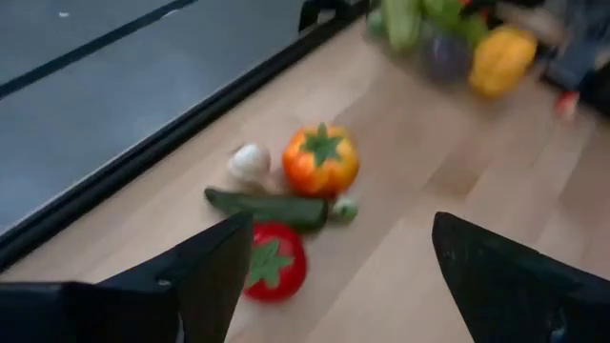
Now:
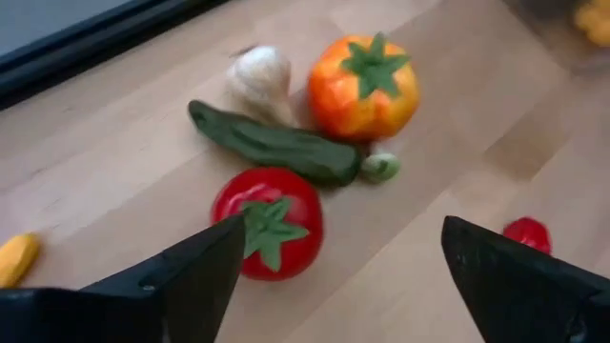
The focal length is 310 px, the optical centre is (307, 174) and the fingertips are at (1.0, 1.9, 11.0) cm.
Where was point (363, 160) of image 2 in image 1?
[330, 207]
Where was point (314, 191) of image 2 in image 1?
[297, 235]
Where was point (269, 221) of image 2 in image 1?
[267, 257]
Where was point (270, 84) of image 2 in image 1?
[257, 168]
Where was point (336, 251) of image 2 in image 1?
[324, 278]
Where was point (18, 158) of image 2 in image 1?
[92, 250]
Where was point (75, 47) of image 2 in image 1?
[128, 166]
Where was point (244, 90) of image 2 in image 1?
[240, 175]
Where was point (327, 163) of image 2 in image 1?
[304, 214]
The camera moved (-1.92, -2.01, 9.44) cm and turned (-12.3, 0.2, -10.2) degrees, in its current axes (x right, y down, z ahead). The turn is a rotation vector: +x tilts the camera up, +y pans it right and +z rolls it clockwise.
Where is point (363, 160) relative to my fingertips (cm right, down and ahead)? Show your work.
Match in image 1: (330, 207)
Lens distortion: small
Without the rotation = (330, 207) rotated by (12.3, -0.2, 10.2) degrees = (329, 144)
Disparity in x = 329 - 363 = -34 px
Pixels from centre = 329 - 307 = 22 px
Depth = (focal length · move right - pixels from centre · move ahead) / disparity = (310 · (-1.92) - 22 · 9.44) / (-34) = (-595.2 - 207.68) / (-34) = -802.88 / (-34) = 23.6 cm
Right of the camera = (x - centre x) · depth / focal length = (363 - 307) · 23.6 / 310 = 4.3 cm
Down from the camera = (y - centre y) · depth / focal length = (160 - 174) · 23.6 / 310 = -1.1 cm
From the fingertips = (right, down, depth) - fingertips = (4.3, -1.1, 23.6) - (1.0, 1.9, 11.0) = (3.3, -3.0, 12.6) cm
Would the fingertips close on that exact spot? no
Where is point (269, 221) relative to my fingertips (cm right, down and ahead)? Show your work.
Match in image 1: (267, 257)
Lens distortion: small
Without the rotation = (267, 257) rotated by (12.3, -0.2, 10.2) degrees = (259, 181)
Disparity in y = 181 - 221 = -40 px
Pixels from centre = 181 - 174 = 7 px
Depth = (focal length · move down - pixels from centre · move ahead) / disparity = (310 · (-2.01) - 7 · 9.44) / (-40) = (-623.1 - 66.08) / (-40) = -689.18 / (-40) = 17.2 cm
Right of the camera = (x - centre x) · depth / focal length = (269 - 307) · 17.2 / 310 = -2.1 cm
Down from the camera = (y - centre y) · depth / focal length = (221 - 174) · 17.2 / 310 = 2.6 cm
From the fingertips = (right, down, depth) - fingertips = (-2.1, 2.6, 17.2) - (1.0, 1.9, 11.0) = (-3.1, 0.7, 6.2) cm
Would the fingertips close on that exact spot? no
